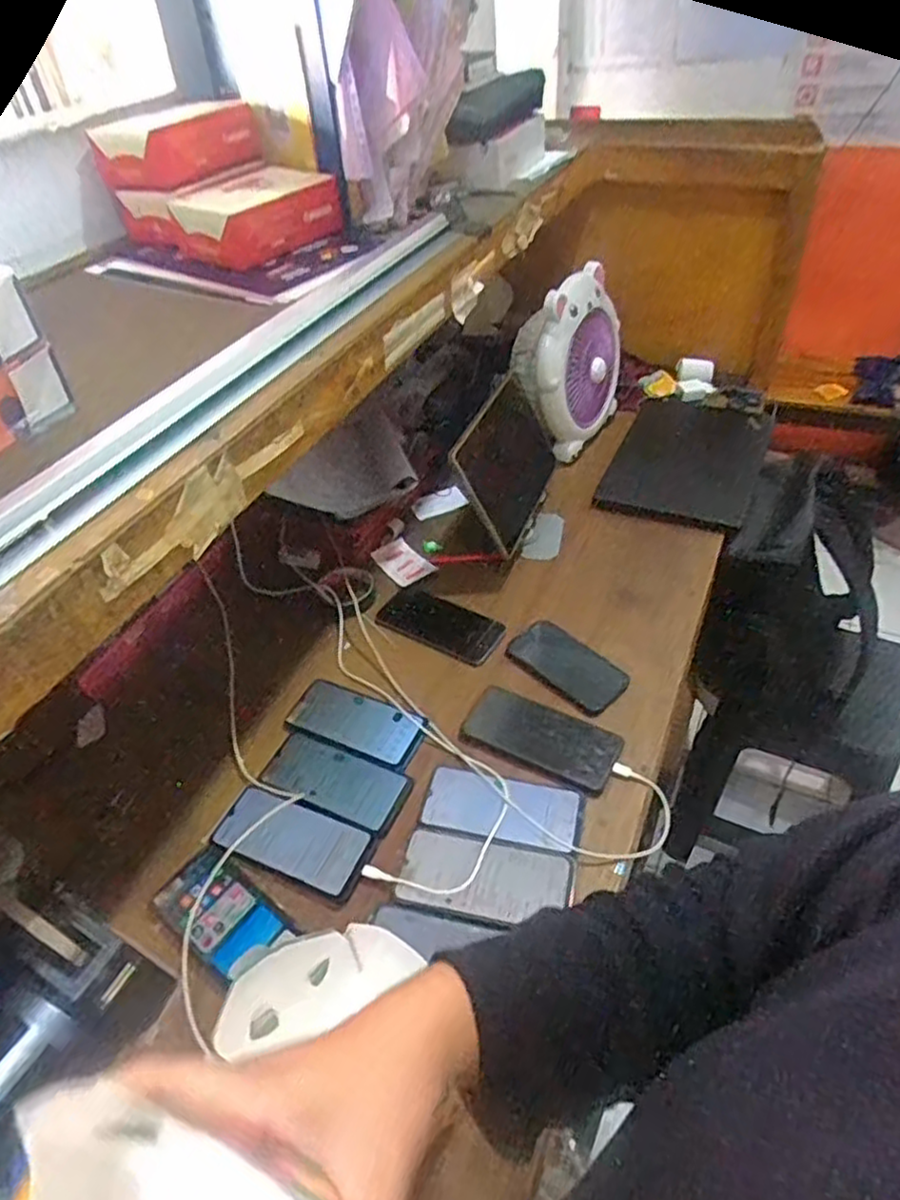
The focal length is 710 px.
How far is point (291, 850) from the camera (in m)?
0.72
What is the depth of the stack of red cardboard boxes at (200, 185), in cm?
86.5
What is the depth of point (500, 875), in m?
0.69
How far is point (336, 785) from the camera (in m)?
0.77
